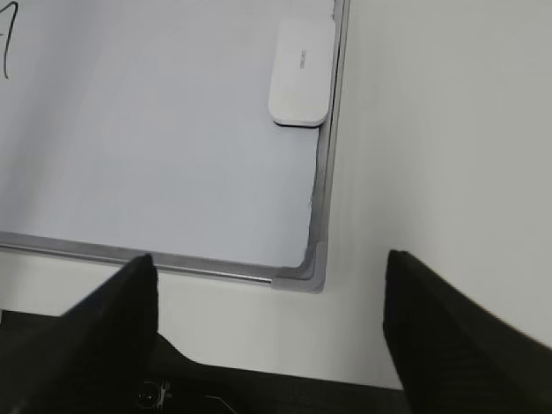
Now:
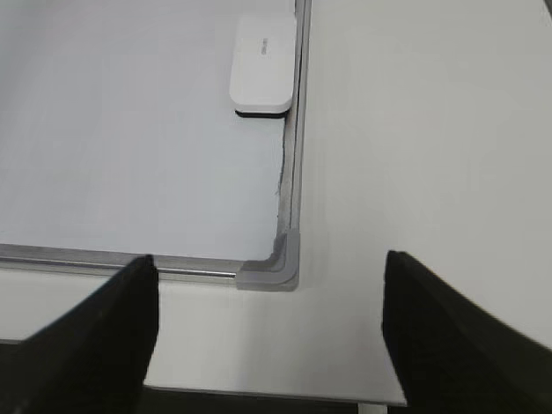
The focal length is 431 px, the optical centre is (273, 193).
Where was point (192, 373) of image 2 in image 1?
[238, 355]
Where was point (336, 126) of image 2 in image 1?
[365, 140]
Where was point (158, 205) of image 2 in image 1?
[209, 212]
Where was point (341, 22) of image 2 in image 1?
[377, 23]
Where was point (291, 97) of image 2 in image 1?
[326, 113]
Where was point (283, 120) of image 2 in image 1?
[317, 130]
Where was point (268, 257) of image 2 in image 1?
[299, 265]
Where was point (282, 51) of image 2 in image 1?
[319, 62]
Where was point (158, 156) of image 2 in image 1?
[206, 164]
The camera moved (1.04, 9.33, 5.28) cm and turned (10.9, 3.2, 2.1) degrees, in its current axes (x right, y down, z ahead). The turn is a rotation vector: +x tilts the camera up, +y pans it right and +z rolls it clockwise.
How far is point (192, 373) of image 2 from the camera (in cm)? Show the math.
Same point in image 1: (238, 355)
Lens distortion: small
With the camera's turn undone = (238, 355) rotated by (-10.9, -3.2, -2.1) degrees = (217, 460)
Shift in y = 460 - 373 = 87 px
Pixels from centre = 460 - 193 = 267 px
Depth = (focal length · move down - pixels from centre · move ahead) / shift = (431 · 9.33 - 267 · 5.28) / 87 = (4021.23 - 1409.76) / 87 = 2611.47 / 87 = 30.0 cm
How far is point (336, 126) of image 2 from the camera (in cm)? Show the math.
Same point in image 1: (365, 140)
Lens distortion: small
With the camera's turn undone = (365, 140) rotated by (-10.9, -3.2, -2.1) degrees = (339, 220)
Shift in y = 220 - 126 = 94 px
Pixels from centre = 220 - 193 = 27 px
Depth = (focal length · move down - pixels from centre · move ahead) / shift = (431 · 9.33 - 27 · 5.28) / 94 = (4021.23 - 142.56) / 94 = 3878.67 / 94 = 41.3 cm
